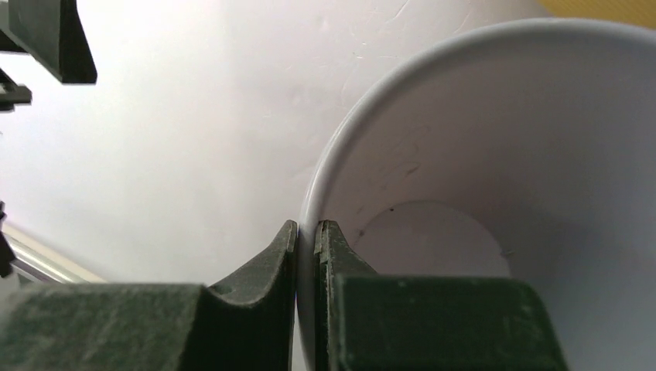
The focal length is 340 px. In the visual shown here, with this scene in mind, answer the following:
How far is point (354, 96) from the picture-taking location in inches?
20.27

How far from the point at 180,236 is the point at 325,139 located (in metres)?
0.310

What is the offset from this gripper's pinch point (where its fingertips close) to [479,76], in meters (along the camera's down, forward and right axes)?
(-0.077, 0.030, 0.089)

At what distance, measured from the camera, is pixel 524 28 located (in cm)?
16.0

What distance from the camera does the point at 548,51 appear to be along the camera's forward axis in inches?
6.59

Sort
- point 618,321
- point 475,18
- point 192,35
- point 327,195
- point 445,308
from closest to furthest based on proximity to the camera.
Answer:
point 445,308 < point 327,195 < point 618,321 < point 475,18 < point 192,35

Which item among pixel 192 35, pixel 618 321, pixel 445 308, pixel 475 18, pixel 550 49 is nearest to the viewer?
pixel 445 308

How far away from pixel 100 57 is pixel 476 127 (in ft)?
1.945

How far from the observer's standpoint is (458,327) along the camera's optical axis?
3.1 cm

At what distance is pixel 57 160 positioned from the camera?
1.911 feet

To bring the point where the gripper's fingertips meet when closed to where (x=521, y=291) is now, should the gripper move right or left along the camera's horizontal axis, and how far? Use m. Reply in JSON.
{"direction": "right", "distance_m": 0.028}

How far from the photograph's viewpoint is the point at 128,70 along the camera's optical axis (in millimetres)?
535

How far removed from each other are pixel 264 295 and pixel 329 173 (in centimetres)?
8.5

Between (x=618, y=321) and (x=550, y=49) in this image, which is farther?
(x=618, y=321)

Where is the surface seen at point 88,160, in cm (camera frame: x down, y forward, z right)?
(-5.0, 57.6, -41.6)

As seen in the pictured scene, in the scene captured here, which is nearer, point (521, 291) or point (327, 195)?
point (521, 291)

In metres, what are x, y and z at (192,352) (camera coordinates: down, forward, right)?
(0.016, 0.033, -0.014)

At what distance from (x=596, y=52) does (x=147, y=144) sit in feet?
1.932

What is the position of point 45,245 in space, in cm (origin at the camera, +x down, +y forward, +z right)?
(10.7, 62.6, -53.5)

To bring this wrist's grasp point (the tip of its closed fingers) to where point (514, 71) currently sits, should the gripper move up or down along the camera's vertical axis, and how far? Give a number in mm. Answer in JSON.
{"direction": "up", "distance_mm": 80}

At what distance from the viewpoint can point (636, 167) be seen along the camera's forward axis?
0.184 m

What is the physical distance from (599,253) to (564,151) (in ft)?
0.214

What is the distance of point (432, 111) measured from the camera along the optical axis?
0.638 feet

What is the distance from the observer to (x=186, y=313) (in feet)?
0.106

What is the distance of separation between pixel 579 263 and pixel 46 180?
2.523 ft

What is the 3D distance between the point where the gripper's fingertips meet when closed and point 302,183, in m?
0.405

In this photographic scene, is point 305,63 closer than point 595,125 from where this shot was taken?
No
